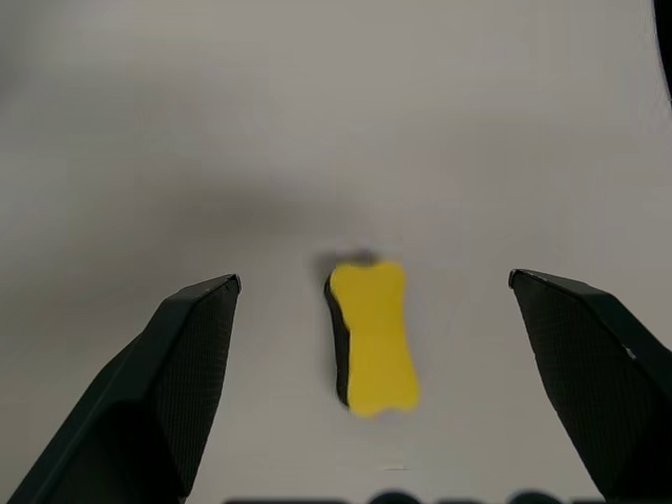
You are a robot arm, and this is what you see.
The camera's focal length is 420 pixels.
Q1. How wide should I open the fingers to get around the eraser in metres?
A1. Around 0.034m

